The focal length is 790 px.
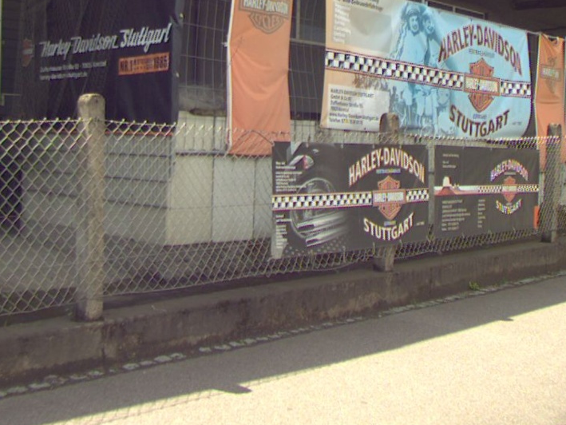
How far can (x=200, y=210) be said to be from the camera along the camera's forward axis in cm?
654

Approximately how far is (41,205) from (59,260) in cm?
109

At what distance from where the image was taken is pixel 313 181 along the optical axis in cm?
584

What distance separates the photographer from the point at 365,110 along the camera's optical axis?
8.05 m

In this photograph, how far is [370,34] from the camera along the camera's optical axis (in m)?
8.03

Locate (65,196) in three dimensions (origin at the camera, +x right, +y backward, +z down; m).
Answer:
(-2.11, -7.53, -0.15)

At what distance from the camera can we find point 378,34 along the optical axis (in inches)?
320

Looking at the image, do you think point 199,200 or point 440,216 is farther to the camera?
point 440,216

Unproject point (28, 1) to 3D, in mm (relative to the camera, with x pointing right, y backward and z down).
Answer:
(-2113, -6292, -1670)

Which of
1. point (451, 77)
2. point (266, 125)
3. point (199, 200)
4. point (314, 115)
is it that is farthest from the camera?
point (451, 77)

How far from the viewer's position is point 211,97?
666 cm

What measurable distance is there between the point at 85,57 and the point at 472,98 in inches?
184

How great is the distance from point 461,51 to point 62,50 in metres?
4.53

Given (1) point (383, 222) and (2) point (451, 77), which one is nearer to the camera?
(1) point (383, 222)

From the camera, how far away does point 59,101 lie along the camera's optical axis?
724 centimetres

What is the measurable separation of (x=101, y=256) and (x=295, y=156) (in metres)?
2.38

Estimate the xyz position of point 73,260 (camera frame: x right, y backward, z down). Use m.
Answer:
(-1.87, -7.01, 0.41)

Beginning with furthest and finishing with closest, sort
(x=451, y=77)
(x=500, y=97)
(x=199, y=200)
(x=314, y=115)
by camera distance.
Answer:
(x=500, y=97) > (x=451, y=77) > (x=314, y=115) > (x=199, y=200)

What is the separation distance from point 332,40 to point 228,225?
2.13 metres

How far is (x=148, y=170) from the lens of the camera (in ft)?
21.4

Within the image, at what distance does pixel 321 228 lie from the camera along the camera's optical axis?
5903 millimetres

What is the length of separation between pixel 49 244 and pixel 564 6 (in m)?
16.8

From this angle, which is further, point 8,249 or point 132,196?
point 8,249
